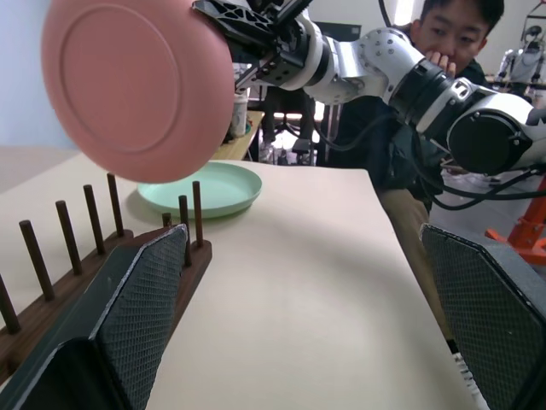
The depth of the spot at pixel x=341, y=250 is 42.8 centimetres.
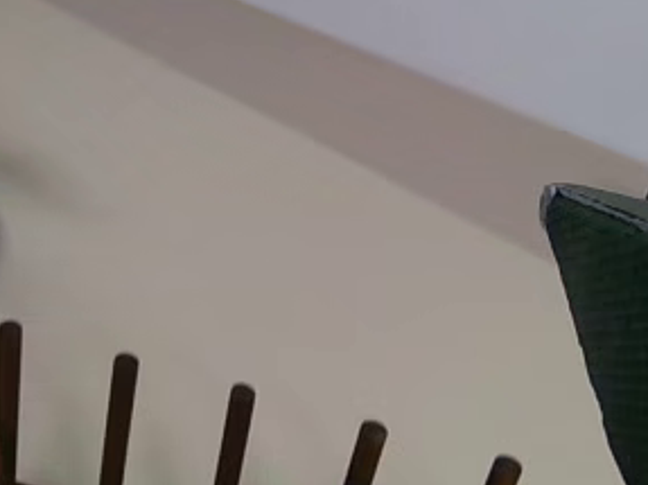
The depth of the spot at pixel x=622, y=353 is 9.4 centimetres.
